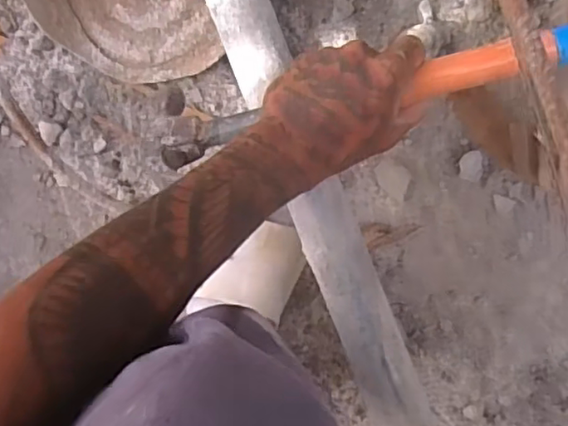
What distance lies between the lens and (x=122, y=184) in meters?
0.60

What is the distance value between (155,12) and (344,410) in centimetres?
44.0

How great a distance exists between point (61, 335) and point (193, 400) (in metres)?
0.12

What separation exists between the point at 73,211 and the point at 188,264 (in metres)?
0.32

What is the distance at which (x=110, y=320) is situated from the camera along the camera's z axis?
28.8 centimetres

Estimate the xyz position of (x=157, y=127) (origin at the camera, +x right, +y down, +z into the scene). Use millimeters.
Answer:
(-99, -67, 465)

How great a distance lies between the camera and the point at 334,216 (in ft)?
1.57

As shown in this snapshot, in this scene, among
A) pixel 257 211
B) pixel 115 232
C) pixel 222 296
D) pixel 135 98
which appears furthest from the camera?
pixel 135 98

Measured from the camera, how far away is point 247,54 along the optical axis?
0.45 meters

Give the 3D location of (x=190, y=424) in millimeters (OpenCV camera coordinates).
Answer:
(-26, 58, 174)

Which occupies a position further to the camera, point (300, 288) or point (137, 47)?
point (300, 288)

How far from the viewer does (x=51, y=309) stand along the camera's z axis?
27.5cm

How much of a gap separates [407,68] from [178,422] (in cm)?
29.6

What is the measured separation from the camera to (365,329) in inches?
19.32

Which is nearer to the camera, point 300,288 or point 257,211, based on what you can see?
point 257,211

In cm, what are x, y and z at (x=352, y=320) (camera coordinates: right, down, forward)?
(5.2, 8.2, 49.0)

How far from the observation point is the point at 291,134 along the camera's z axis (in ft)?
1.29

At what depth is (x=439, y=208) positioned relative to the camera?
60.7cm

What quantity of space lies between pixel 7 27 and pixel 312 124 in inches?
14.23

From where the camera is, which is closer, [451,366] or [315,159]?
[315,159]

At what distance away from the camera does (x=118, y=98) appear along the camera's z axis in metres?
0.59

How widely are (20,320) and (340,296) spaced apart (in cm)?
27.3

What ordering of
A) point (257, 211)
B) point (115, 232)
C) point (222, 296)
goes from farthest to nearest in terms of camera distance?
point (222, 296), point (257, 211), point (115, 232)
